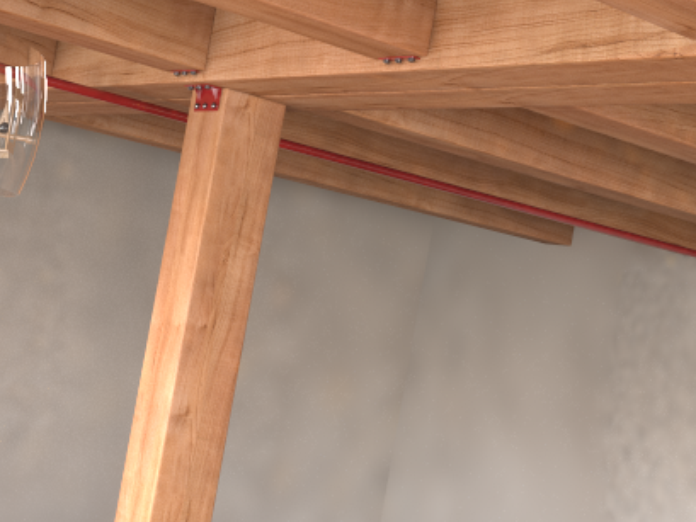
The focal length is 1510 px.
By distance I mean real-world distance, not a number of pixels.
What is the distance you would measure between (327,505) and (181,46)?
693 cm

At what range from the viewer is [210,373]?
6.33 meters

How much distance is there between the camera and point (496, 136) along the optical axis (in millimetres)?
7136

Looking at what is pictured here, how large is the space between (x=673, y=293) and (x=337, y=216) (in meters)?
3.03

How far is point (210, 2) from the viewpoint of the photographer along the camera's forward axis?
15.8 feet

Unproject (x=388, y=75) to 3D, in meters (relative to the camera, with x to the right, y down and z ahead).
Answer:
(0.15, -0.64, 5.28)

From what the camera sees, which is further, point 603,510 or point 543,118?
point 603,510

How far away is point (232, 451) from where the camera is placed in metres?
11.9

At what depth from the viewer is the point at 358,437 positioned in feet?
41.3

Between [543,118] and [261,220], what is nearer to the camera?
[261,220]

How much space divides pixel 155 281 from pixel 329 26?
22.3ft

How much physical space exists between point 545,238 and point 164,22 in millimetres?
5698

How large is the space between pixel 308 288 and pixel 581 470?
8.92ft

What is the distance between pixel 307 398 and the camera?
12.3 metres

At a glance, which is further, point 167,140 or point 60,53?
point 167,140

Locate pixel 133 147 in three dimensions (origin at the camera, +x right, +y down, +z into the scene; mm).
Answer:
(-1553, -829, 11261)

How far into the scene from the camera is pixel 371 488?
1271cm

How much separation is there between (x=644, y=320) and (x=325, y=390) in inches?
114

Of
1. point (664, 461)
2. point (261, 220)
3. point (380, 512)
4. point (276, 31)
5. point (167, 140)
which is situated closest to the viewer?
point (276, 31)

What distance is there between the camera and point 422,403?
1260 centimetres

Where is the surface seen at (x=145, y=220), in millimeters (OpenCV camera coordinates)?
(-1483, -297, 11353)

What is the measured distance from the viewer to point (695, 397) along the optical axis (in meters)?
10.2

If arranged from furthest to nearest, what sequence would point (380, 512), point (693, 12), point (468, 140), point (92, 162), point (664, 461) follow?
point (380, 512) → point (92, 162) → point (664, 461) → point (468, 140) → point (693, 12)
